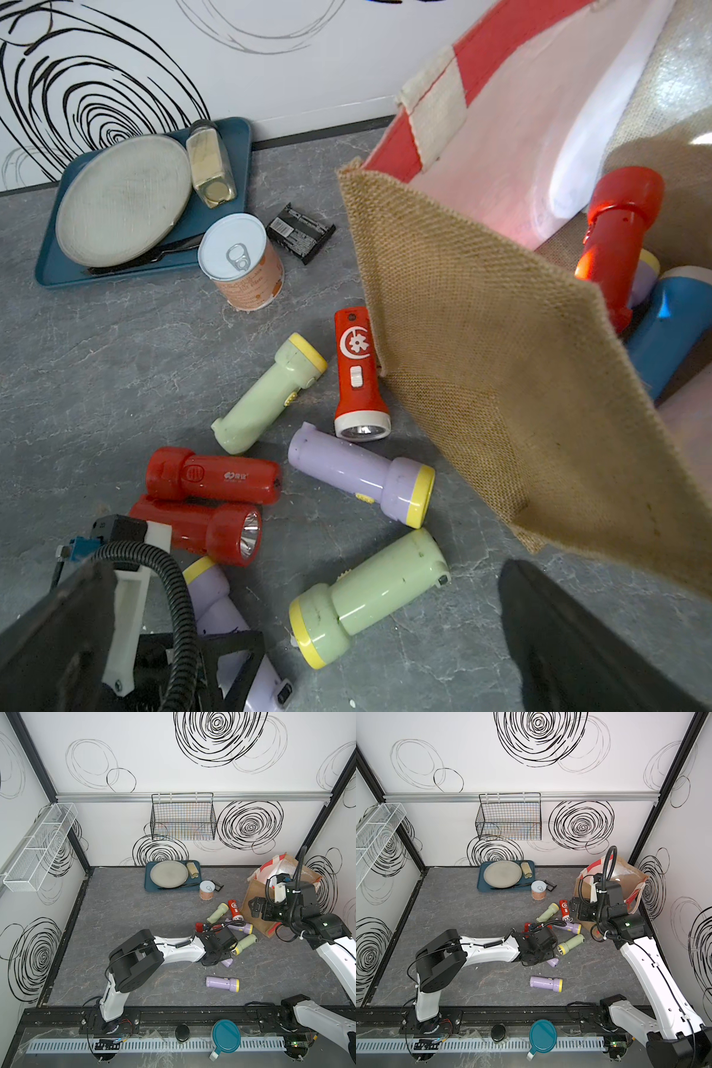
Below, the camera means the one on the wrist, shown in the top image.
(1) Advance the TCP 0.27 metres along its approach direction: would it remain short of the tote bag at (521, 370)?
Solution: nope
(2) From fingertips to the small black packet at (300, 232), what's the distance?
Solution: 0.399 metres
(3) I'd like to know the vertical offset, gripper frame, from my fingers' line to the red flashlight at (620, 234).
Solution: 0.030 metres up
